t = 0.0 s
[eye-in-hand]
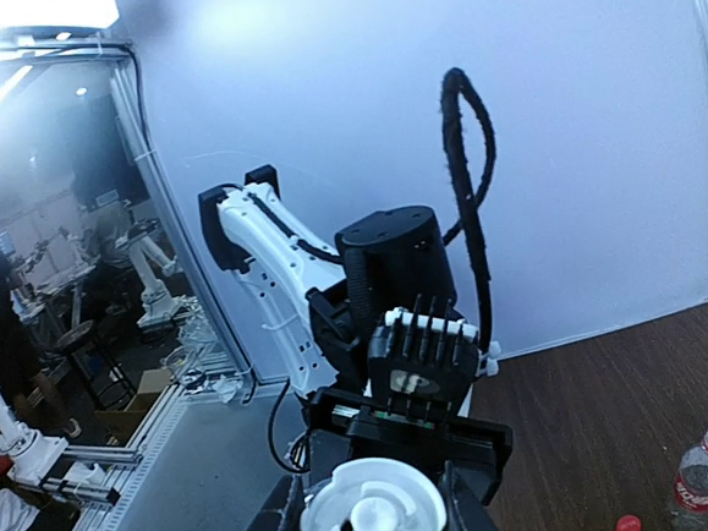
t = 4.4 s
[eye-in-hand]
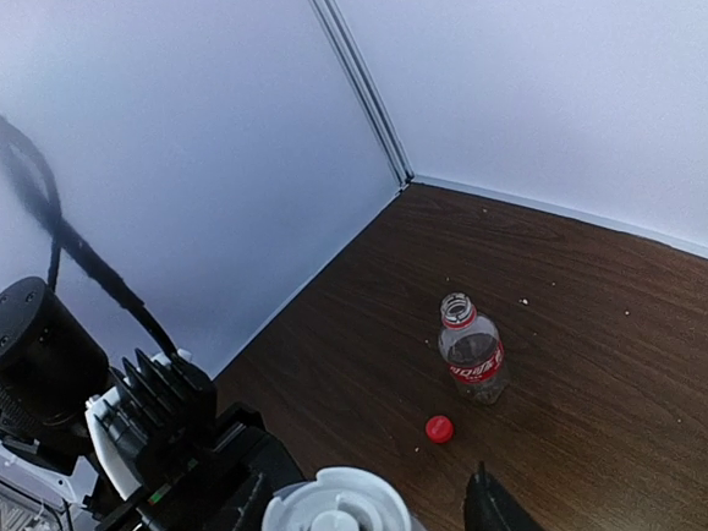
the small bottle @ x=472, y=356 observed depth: 37.9 cm.
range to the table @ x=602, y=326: 43.8 cm.
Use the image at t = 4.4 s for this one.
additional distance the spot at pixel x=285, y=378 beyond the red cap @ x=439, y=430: 16.8 cm.
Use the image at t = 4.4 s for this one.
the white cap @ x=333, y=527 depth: 7.2 cm.
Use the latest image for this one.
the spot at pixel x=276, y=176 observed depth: 70.4 cm.
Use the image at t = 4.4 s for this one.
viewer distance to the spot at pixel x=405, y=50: 62.5 cm.
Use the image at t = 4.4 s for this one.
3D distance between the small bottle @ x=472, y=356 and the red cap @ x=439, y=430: 11.0 cm.
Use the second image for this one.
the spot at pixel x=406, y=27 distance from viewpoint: 58.5 cm.
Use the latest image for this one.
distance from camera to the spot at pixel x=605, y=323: 43.8 cm.
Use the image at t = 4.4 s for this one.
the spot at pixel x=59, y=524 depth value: 53.0 cm.
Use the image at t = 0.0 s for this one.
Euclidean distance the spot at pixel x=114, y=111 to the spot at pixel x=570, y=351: 92.0 cm.
